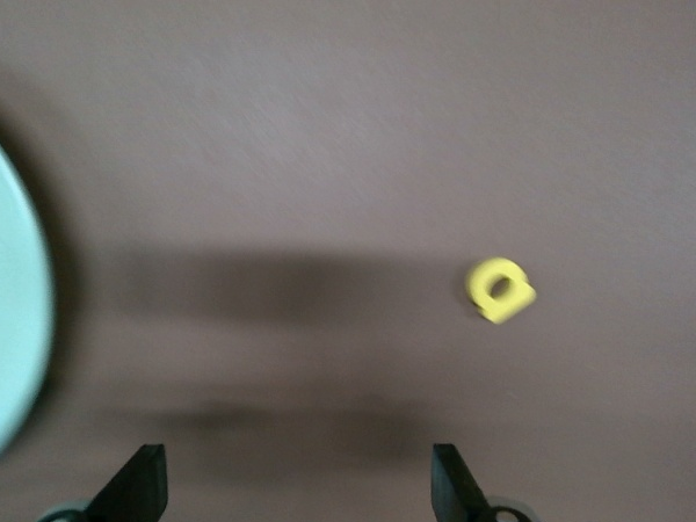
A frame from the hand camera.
From the end effector fingertips to the green plate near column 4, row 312 it is 5 inches.
